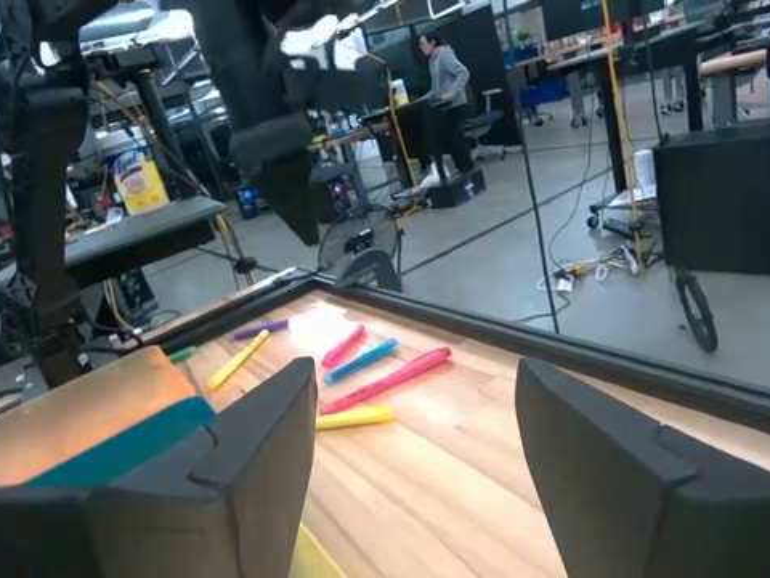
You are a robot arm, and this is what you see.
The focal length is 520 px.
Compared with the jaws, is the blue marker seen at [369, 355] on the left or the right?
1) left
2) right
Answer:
1) left
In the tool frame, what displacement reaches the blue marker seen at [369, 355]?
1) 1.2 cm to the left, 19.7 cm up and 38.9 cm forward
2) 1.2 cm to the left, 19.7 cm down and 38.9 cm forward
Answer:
2) 1.2 cm to the left, 19.7 cm down and 38.9 cm forward
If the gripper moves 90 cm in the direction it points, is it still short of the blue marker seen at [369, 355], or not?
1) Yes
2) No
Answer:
2) No
